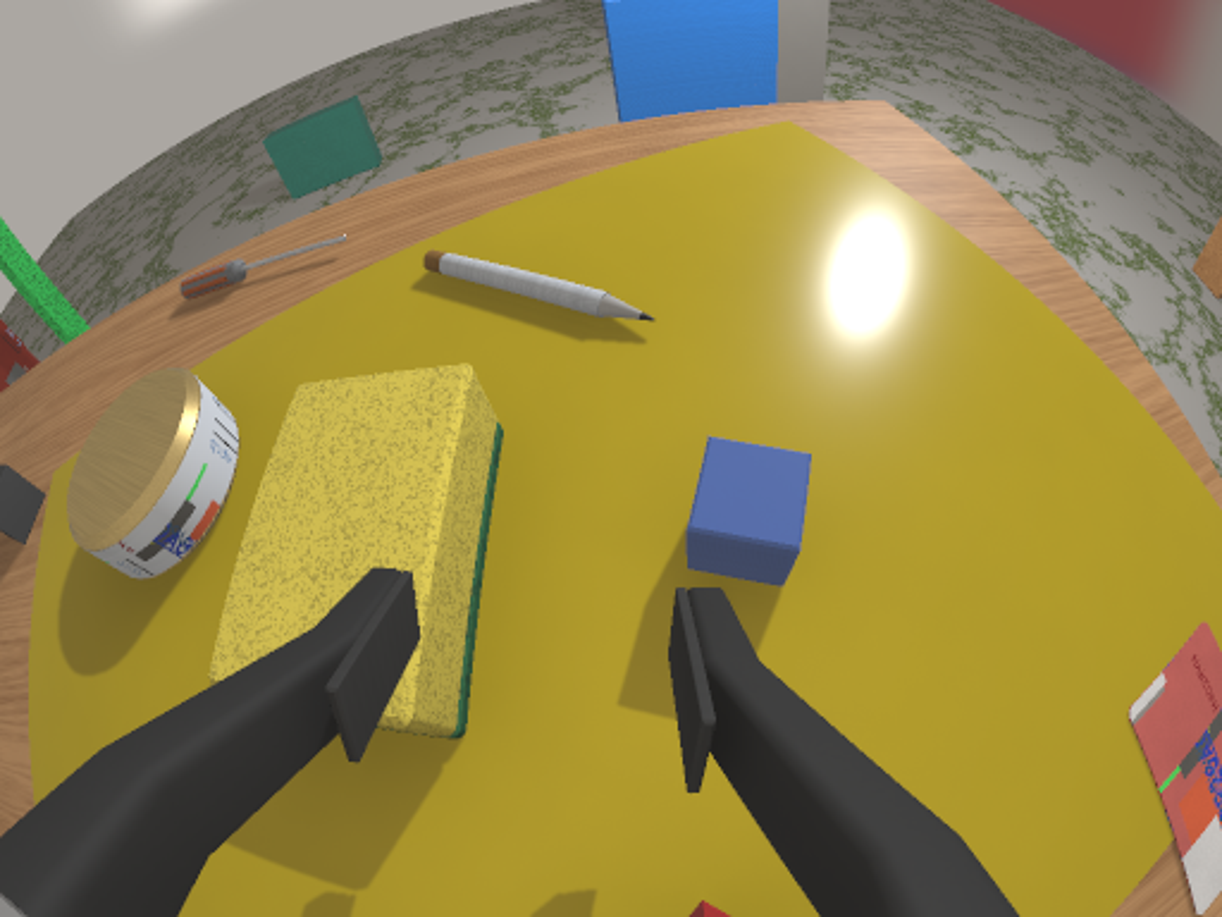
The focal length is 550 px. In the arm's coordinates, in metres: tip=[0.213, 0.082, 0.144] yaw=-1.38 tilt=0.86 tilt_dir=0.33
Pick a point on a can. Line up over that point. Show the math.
Can: pixel (153, 474)
Where the gripper would land if it went straight down: (585, 664)
Offset right in the image ≈ -0.149 m
Offset up in the image ≈ 0.041 m
Image right, in the arm's axes = (cos(yaw), sin(yaw)) = (cos(-1.38), sin(-1.38)) = (0.190, -0.982)
Image up, in the arm's axes = (-sin(yaw), cos(yaw)) = (0.982, 0.190)
Move = offset right × image right + offset up × image up = -0.149 × (0.190, -0.982) + 0.041 × (0.982, 0.190) = (0.012, 0.154) m
Target = tip + move = (0.213, 0.082) + (0.012, 0.154) = (0.225, 0.236) m
Distance to move = √(0.012² + 0.154²) = 0.154 m
Lined up to begin with (within 0.02 m)? 0.154 ≥ 0.02, so no
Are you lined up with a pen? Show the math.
Pen: pixel (531, 285)
Where the gripper would land if it went straight down: (585, 664)
Offset right in the image ≈ -0.028 m
Offset up in the image ≈ 0.136 m
Image right, in the arm's axes = (cos(yaw), sin(yaw)) = (cos(-1.38), sin(-1.38)) = (0.190, -0.982)
Image up, in the arm's axes = (-sin(yaw), cos(yaw)) = (0.982, 0.190)
Move = offset right × image right + offset up × image up = -0.028 × (0.190, -0.982) + 0.136 × (0.982, 0.190) = (0.128, 0.053) m
Target = tip + move = (0.213, 0.082) + (0.128, 0.053) = (0.341, 0.135) m
Distance to move = √(0.128² + 0.053²) = 0.139 m
Lined up (within 0.02 m)? 0.139 ≥ 0.02, so no
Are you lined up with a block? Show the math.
Block: pixel (748, 512)
Where the gripper would land if it went straight down: (585, 664)
Offset right in the image ≈ 0.040 m
Offset up in the image ≈ 0.030 m
Image right, in the arm's axes = (cos(yaw), sin(yaw)) = (cos(-1.38), sin(-1.38)) = (0.190, -0.982)
Image up, in the arm's axes = (-sin(yaw), cos(yaw)) = (0.982, 0.190)
Move = offset right × image right + offset up × image up = 0.040 × (0.190, -0.982) + 0.030 × (0.982, 0.190) = (0.037, -0.034) m
Target = tip + move = (0.213, 0.082) + (0.037, -0.034) = (0.250, 0.048) m
Distance to move = √(0.037² + (-0.034)²) = 0.050 m
Lined up (within 0.02 m)? 0.050 ≥ 0.02, so no
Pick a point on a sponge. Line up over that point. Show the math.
Sponge: pixel (363, 509)
Where the gripper would land if it went straight down: (585, 664)
Offset right in the image ≈ -0.052 m
Offset up in the image ≈ 0.028 m
Image right, in the arm's axes = (cos(yaw), sin(yaw)) = (cos(-1.38), sin(-1.38)) = (0.190, -0.982)
Image up, in the arm's axes = (-sin(yaw), cos(yaw)) = (0.982, 0.190)
Move = offset right × image right + offset up × image up = -0.052 × (0.190, -0.982) + 0.028 × (0.982, 0.190) = (0.018, 0.056) m
Target = tip + move = (0.213, 0.082) + (0.018, 0.056) = (0.231, 0.138) m
Distance to move = √(0.018² + 0.056²) = 0.059 m
Lined up to begin with (within 0.02 m)? 0.059 ≥ 0.02, so no
